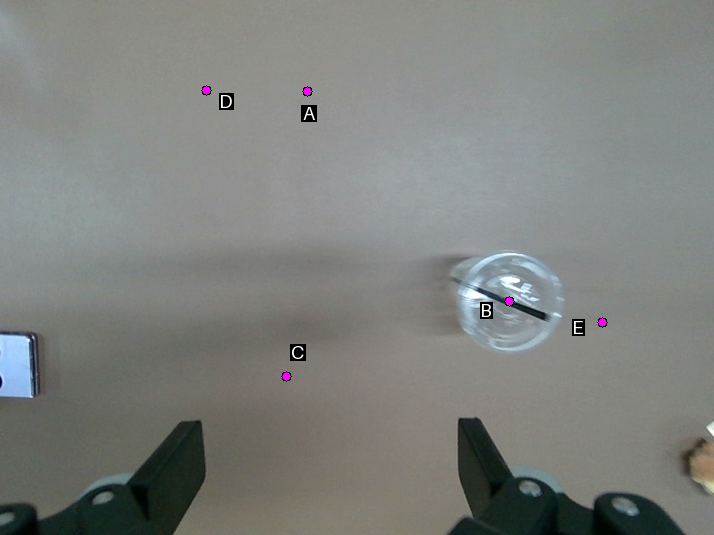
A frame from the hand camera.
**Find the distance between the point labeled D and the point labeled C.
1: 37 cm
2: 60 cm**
1

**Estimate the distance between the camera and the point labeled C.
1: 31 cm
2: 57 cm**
2

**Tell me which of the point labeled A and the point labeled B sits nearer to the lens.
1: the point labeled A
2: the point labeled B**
2

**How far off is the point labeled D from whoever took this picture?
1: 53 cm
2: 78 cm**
1

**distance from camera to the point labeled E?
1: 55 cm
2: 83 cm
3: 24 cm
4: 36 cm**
1

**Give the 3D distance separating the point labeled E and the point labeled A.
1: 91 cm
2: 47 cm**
2

